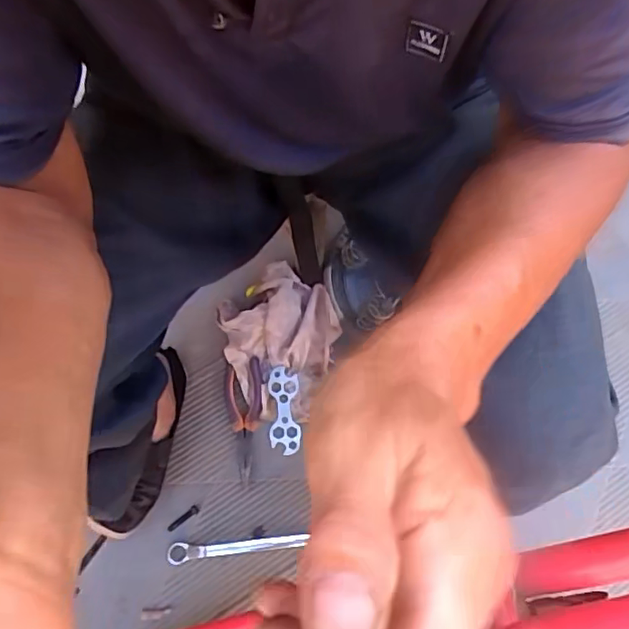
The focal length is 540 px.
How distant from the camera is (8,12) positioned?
0.22 m

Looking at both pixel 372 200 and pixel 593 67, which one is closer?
pixel 593 67

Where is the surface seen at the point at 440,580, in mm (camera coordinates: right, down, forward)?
(32, 67, 137)

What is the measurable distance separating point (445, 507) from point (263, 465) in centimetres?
66.9

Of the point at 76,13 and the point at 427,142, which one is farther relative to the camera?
the point at 427,142

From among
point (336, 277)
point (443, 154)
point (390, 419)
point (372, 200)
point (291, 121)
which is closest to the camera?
point (390, 419)

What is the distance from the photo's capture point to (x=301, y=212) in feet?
1.74

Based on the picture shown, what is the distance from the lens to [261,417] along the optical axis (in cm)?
79.3

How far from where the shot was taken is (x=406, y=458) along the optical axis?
154mm

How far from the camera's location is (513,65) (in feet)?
0.92

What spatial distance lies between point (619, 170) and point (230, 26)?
8.80 inches

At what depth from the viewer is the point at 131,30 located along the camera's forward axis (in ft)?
0.83

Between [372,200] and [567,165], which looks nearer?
[567,165]

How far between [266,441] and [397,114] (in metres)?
0.54

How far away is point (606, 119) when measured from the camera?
0.932 ft

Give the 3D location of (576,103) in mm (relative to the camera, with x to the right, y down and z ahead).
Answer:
(134, -108, 277)

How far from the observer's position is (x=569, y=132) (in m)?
0.29

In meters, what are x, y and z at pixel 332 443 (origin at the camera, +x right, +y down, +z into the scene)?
(0.005, 0.037, 0.155)

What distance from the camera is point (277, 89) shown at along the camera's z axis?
1.093 ft

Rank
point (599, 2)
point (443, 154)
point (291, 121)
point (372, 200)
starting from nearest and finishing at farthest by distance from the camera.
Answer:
point (599, 2), point (291, 121), point (443, 154), point (372, 200)

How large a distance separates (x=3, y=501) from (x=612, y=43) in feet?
0.96

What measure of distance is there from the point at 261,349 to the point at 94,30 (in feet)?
1.91

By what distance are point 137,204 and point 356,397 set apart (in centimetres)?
28.8
